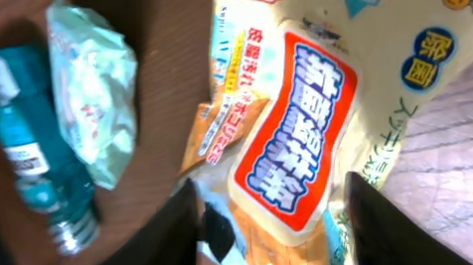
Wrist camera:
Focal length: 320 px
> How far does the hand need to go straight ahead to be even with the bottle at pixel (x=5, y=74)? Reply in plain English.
I'd say 13.3 centimetres.
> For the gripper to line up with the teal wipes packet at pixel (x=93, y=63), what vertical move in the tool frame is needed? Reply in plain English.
About 0.8 centimetres up.
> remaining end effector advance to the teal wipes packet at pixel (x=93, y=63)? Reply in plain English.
Around 10.1 centimetres to go.
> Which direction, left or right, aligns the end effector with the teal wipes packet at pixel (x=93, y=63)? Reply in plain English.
For the teal wipes packet at pixel (x=93, y=63), it's left.
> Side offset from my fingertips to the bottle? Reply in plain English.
18.1 centimetres to the left to line up with the bottle.
